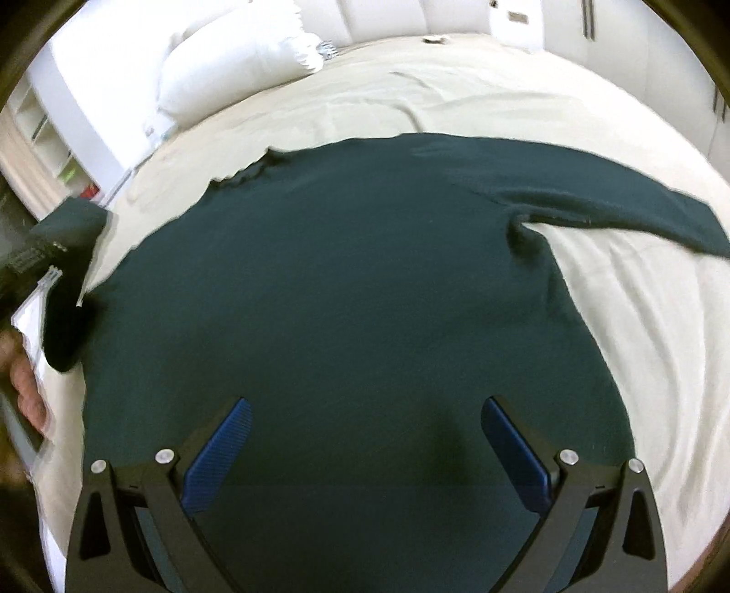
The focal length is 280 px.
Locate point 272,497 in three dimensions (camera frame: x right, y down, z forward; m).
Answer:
(-0.050, 0.101, 0.122)

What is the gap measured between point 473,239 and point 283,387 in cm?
15.4

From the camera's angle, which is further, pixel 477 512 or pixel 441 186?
pixel 441 186

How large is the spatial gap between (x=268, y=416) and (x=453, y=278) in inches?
5.42

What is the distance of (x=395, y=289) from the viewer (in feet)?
0.56

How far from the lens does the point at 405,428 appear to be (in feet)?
0.42

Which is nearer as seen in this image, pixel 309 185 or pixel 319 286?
pixel 319 286

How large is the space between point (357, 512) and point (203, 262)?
0.24 meters

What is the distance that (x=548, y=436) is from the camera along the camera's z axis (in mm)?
108

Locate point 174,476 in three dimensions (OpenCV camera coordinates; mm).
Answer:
(-56, 48, 57)

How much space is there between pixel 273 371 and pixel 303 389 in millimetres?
23

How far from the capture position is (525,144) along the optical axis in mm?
226

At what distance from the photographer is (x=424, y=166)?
0.23m

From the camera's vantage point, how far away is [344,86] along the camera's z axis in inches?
18.32

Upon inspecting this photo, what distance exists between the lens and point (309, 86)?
55.2 cm

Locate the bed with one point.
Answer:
(639, 319)

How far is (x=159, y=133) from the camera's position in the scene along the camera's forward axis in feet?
3.66

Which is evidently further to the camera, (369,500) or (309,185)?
(309,185)
